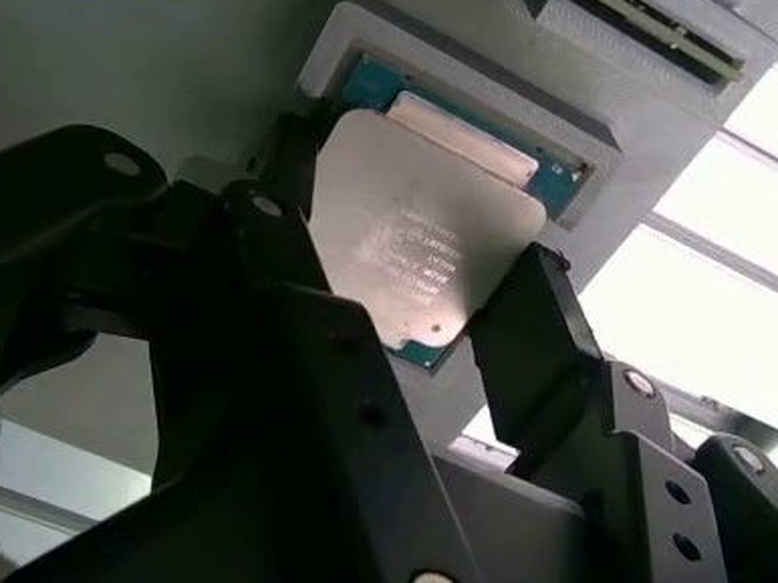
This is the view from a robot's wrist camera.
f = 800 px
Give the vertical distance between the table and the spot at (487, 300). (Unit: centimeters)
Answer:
1.8 cm
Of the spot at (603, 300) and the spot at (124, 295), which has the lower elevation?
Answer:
the spot at (603, 300)
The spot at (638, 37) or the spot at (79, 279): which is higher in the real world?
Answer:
the spot at (79, 279)
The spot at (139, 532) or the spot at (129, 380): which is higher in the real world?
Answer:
the spot at (139, 532)
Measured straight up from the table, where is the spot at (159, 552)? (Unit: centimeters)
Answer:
10.3 cm
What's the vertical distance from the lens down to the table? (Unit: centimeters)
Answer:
14.6 cm
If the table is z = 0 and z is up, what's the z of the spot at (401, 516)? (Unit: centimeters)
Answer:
9.9 cm
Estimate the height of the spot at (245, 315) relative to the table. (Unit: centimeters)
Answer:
7.0 cm
